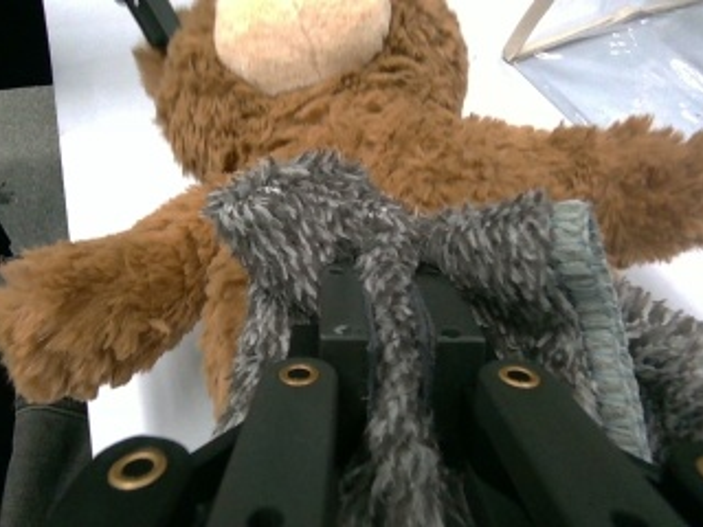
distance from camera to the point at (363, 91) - 18.1 centimetres.
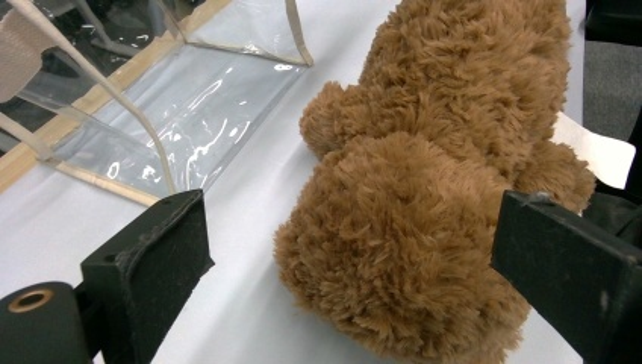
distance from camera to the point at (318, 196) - 17.1 centimetres.
